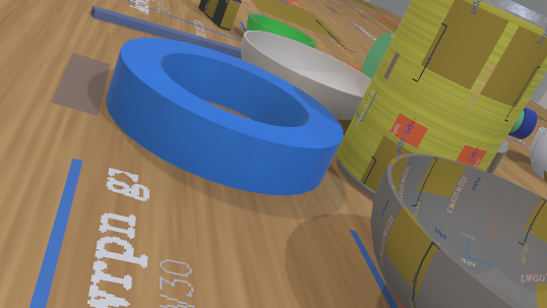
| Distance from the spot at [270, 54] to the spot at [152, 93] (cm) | 19.3 |
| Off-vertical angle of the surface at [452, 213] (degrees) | 31 |
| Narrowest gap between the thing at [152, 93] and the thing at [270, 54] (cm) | 0.6 |
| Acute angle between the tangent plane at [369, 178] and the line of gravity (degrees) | 0 |
